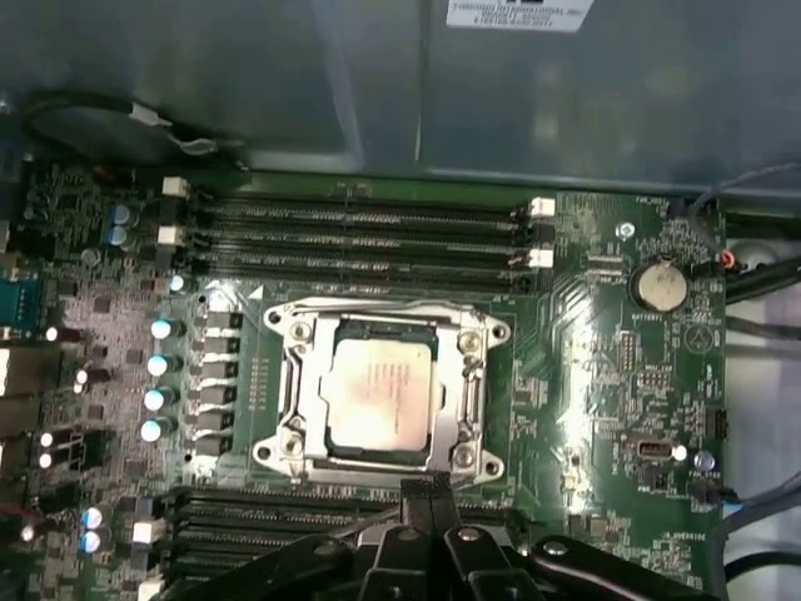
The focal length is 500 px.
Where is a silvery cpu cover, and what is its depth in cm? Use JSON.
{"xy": [469, 377], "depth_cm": 20.1}
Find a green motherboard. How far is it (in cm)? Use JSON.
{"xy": [600, 377], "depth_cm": 20.7}
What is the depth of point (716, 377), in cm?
20.7
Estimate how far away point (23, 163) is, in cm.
21.0
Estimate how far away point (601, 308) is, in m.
0.21
